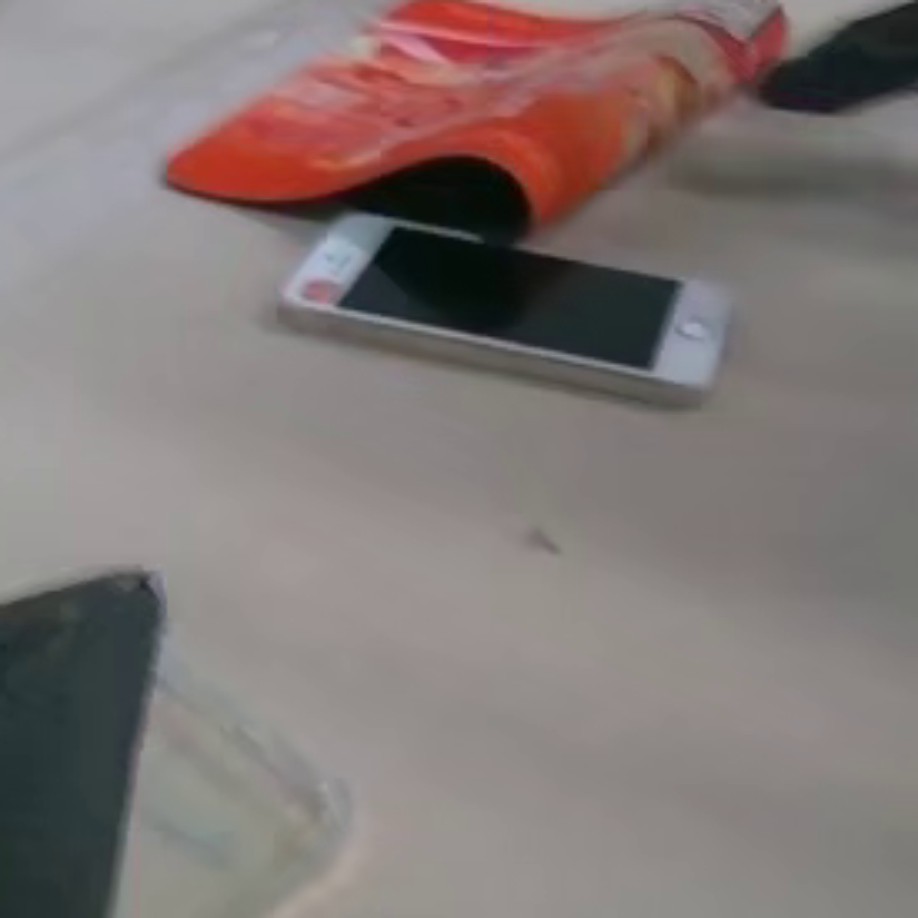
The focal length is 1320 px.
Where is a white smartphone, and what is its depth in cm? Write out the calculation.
Location: (388, 282)
Opposite edges: (305, 267), (724, 352)
Size in pixels = √((724 − 305)² + (352 − 267)²) = 428 px
Physical size ≈ 11.5 cm
Depth = focal length × physical size ÷ size in pixels = 1320 × 11.5 ÷ 428 = 35.5 cm
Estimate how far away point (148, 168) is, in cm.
40.5
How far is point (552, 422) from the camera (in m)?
0.325
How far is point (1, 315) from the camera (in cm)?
34.0
